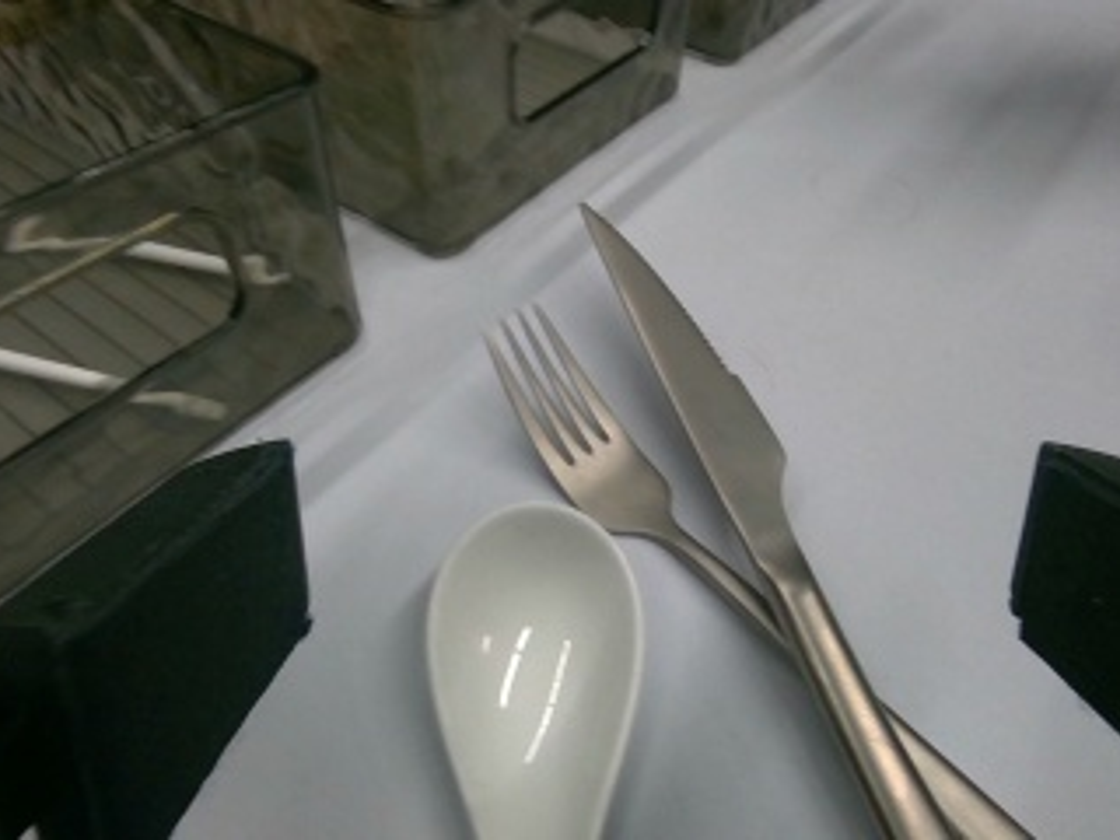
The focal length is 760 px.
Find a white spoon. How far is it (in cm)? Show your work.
Pixel: (533, 614)
Edge pixels: (432, 672), (638, 672)
Size in the image = 638 - 432 = 206 px
Real size ~ 4.1 cm
Distance from the camera = focal length * real size / size in the image = 760 * 4.1 / 206 = 15.1 cm
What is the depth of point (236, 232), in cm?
16.5
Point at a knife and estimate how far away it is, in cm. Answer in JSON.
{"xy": [736, 446], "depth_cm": 18.3}
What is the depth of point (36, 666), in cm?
5.4
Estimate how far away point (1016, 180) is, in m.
0.293
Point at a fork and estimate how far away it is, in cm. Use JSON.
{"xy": [614, 484], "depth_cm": 19.0}
